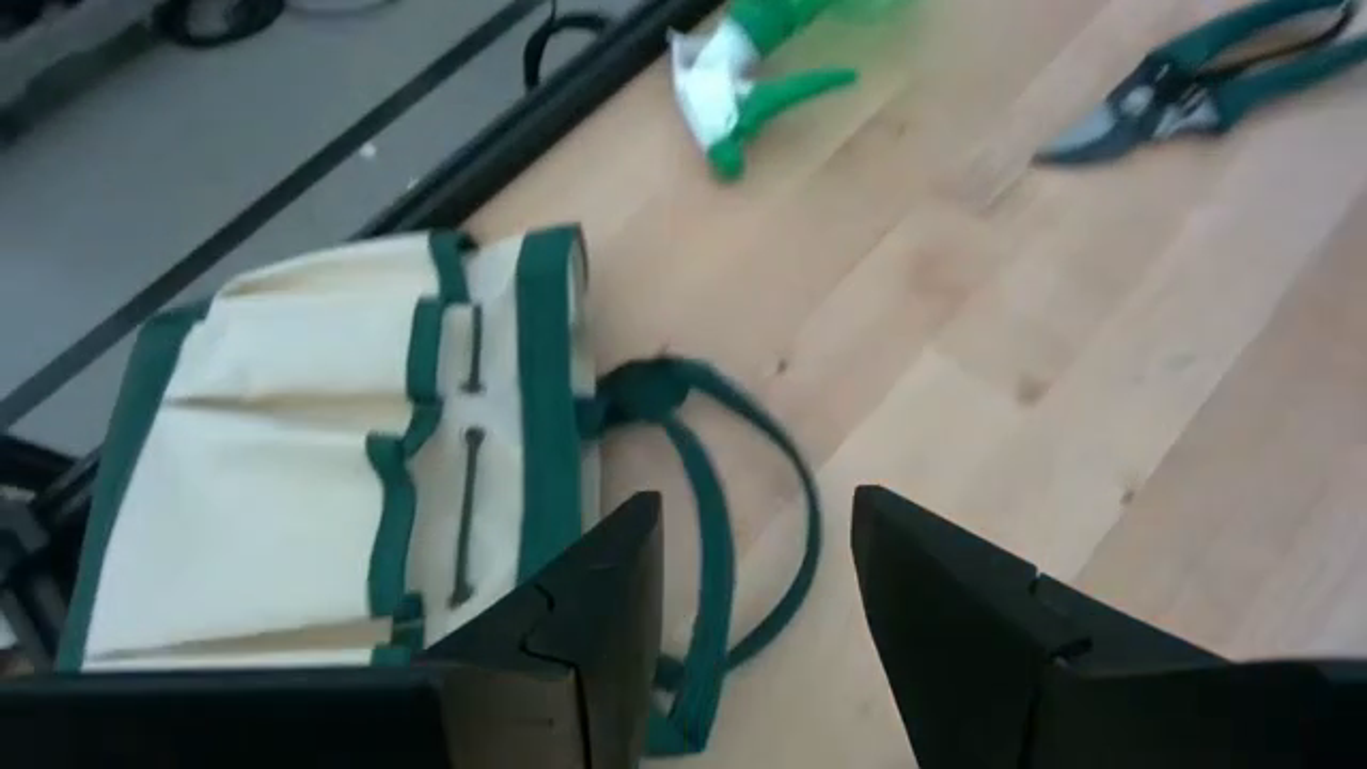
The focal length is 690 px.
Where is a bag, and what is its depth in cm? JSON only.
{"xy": [364, 413], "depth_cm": 21.8}
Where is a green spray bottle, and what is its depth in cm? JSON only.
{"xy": [729, 103], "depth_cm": 32.4}
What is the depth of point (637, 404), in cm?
28.6
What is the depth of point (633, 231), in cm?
32.5
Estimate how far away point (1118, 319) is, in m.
0.28
